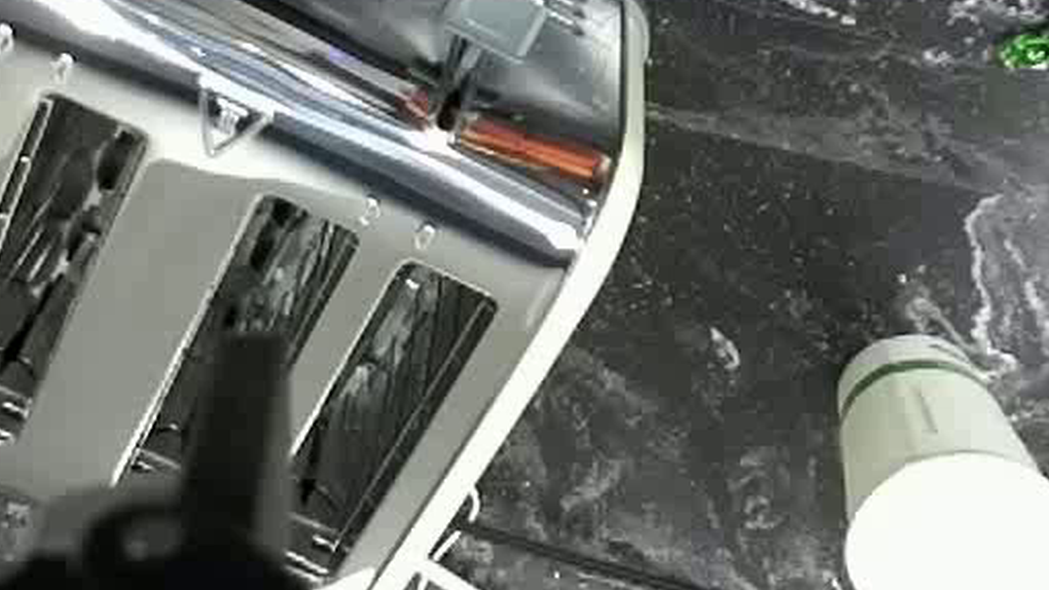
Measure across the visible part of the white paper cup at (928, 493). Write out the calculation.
Real size ~ 8.1 cm
Edge pixels: (843, 553), (1014, 434)
Size in pixels = sqrt((1014 - 843)**2 + (553 - 434)**2) = 208 px
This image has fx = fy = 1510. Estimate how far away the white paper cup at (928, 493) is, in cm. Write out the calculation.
Depth = focal length * real size / size in pixels = 1510 * 8.1 / 208 = 58.8 cm
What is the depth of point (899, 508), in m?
0.585
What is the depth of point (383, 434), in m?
0.511
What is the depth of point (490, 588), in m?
0.764
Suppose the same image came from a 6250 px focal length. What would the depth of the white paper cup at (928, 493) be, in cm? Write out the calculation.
Depth = focal length * real size / size in pixels = 6250 * 8.1 / 208 = 243.4 cm
